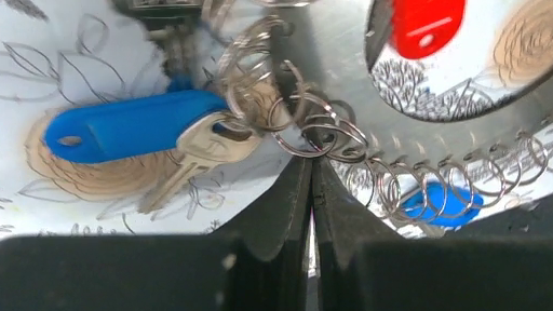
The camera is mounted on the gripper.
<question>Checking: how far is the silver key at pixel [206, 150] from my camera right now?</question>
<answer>Its depth is about 13.2 cm.</answer>
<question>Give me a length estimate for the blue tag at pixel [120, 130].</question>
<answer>It's 4.1 cm long.</answer>
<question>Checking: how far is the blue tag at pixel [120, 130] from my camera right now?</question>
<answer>Maybe 11.4 cm.</answer>
